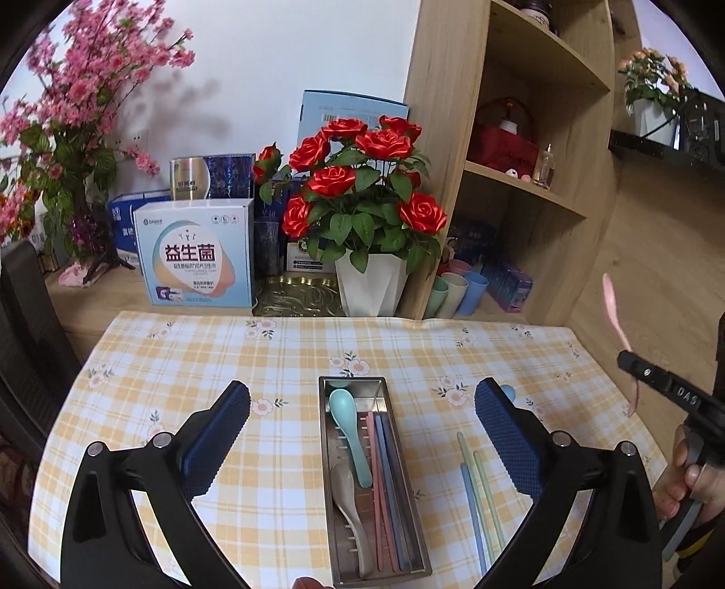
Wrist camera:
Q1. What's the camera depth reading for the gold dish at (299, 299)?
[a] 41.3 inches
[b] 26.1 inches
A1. b

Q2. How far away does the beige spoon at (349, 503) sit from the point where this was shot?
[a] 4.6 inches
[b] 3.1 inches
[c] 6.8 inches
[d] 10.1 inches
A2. d

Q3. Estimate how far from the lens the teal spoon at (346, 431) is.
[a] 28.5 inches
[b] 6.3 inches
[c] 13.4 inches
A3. c

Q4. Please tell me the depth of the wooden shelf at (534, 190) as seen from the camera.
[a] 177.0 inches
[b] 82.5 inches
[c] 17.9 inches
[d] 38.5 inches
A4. c

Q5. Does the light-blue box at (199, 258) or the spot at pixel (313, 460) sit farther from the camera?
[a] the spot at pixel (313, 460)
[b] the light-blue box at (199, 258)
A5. b

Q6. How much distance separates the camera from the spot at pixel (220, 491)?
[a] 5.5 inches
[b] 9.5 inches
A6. b

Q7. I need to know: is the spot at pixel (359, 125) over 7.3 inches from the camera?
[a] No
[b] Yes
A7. b

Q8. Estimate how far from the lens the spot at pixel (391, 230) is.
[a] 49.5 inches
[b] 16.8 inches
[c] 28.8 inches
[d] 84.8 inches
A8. b

